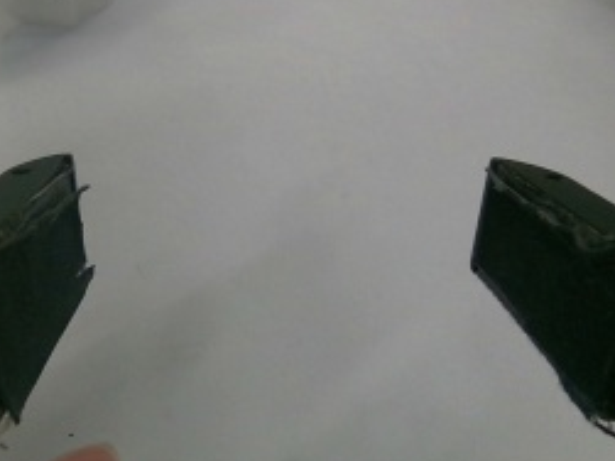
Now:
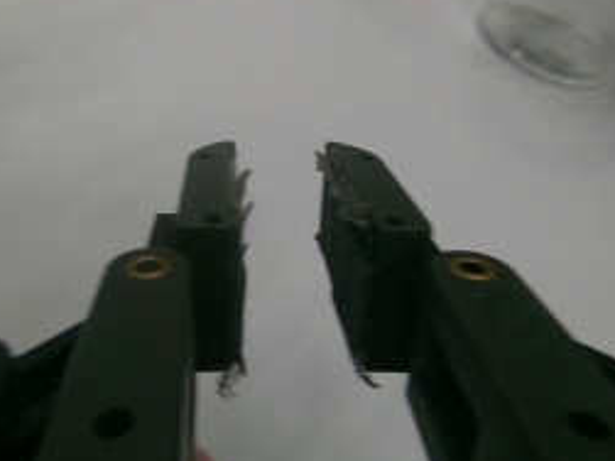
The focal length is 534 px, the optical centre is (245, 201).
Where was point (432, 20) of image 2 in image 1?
out of view
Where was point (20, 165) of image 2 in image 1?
[204, 87]
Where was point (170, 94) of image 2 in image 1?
[333, 37]
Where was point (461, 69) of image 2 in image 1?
[607, 43]
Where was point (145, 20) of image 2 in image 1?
out of view
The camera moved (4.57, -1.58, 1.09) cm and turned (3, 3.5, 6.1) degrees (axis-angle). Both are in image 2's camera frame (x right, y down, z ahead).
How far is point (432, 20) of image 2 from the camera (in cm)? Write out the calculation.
Same point in image 1: out of view, so can't triangulate
Estimated depth ≈ 28.4 cm
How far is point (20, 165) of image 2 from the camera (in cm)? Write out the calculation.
Same point in image 1: (204, 87)
Lens distortion: small
With the camera's turn undone = (204, 87) rotated by (-3, -3.5, -6.1) degrees = (161, 122)
Parallax in x = 161 - 20 = 141 px
Pixels from centre = 161 - 245 = -84 px
Depth = (focal length × move right - pixels from centre × move ahead) / parallax = (534 × 4.57 - (-84) × 1.09) / 141 = (2440.38 - (-91.56)) / 141 = 2531.94 / 141 = 18.0 cm
